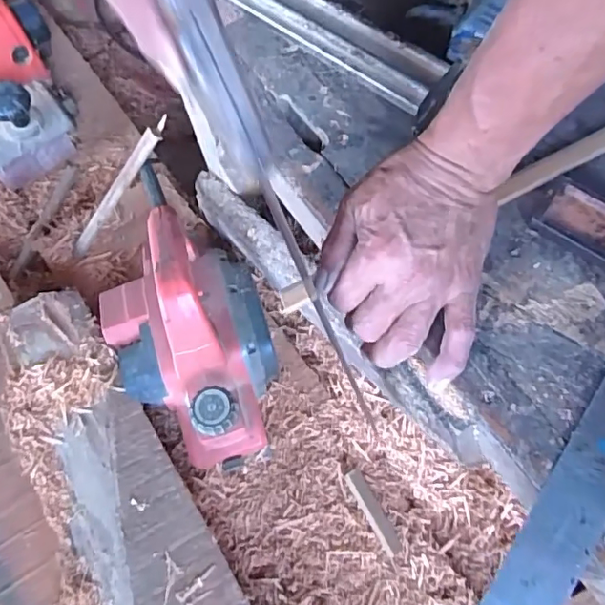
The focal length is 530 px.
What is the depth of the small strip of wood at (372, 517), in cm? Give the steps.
Endpoints: (349, 471), (398, 554)
True size ≈ 9.0 cm
Size in the image = √((398 - 349)² + (554 - 471)²) = 96 px
Distance = focal length · true size / size in the image = 530 · 9.0 / 96 = 49.7 cm
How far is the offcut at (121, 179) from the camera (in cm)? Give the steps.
Endpoints: (166, 114), (76, 257)
True size ≈ 18.2 cm
Size in the image = √((166 - 76)² + (257 - 114)²) = 169 px
Distance = focal length · true size / size in the image = 530 · 18.2 / 169 = 57.1 cm
